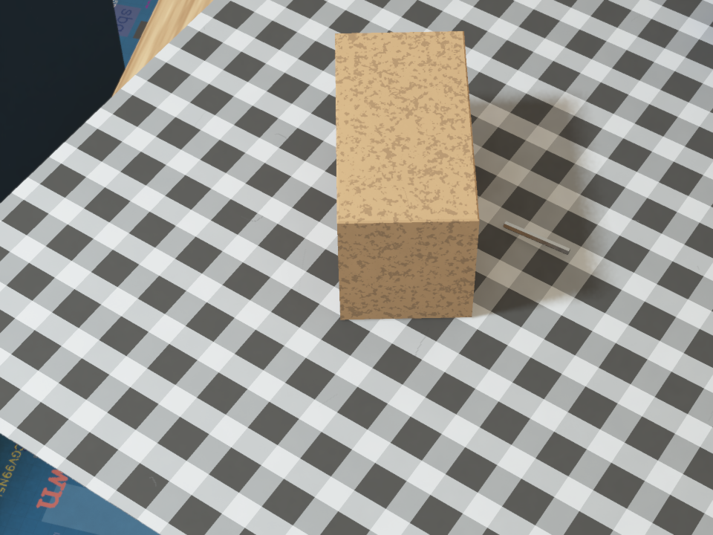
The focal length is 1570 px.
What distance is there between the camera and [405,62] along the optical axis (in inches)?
29.92

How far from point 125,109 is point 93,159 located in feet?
0.12

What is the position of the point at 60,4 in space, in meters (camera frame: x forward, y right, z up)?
(1.620, -0.305, 0.271)

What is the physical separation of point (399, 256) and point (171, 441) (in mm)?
134

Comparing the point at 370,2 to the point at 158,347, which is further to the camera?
the point at 370,2

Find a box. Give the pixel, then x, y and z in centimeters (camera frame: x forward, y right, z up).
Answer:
[405, 176], at (71.6, 2.2, 4.1)

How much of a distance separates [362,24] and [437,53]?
129 millimetres

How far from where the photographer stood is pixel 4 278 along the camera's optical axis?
77.7 centimetres

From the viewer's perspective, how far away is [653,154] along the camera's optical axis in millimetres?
822

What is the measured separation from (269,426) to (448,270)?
4.32 inches

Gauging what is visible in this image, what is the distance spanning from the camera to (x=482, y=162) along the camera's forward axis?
0.82 metres

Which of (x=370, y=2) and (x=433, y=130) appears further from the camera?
(x=370, y=2)

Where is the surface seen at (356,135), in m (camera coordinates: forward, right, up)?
(0.731, 0.000, 0.061)

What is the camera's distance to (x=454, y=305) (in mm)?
751

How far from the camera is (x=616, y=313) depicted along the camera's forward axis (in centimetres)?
76.0

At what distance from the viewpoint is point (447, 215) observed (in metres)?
0.70

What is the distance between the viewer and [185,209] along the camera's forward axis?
80.3 centimetres
